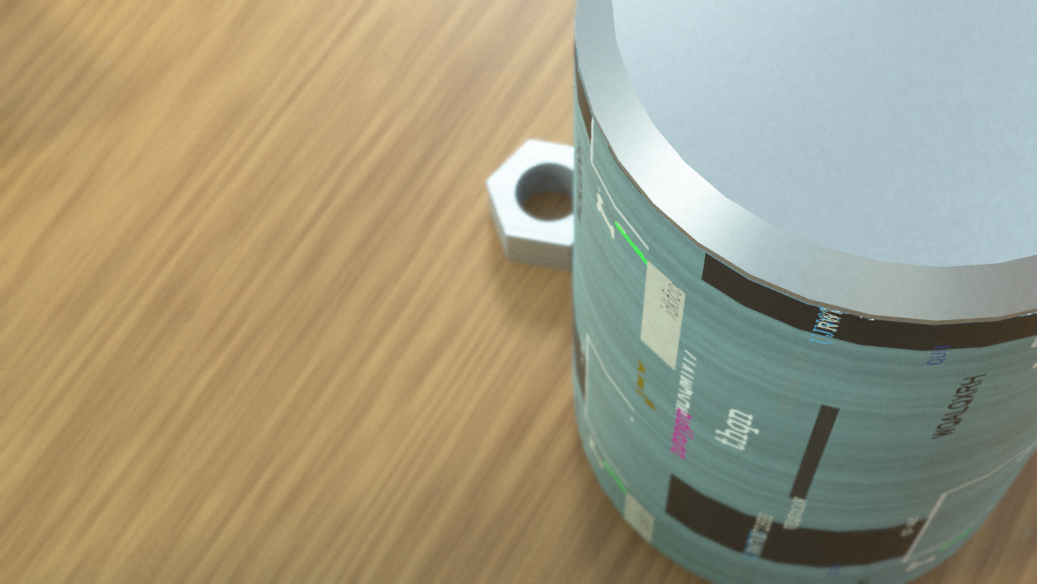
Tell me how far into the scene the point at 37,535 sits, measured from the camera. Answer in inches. 10.5in or so.
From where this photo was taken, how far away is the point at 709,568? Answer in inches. Estimated at 9.9in.
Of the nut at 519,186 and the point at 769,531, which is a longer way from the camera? That's the nut at 519,186.
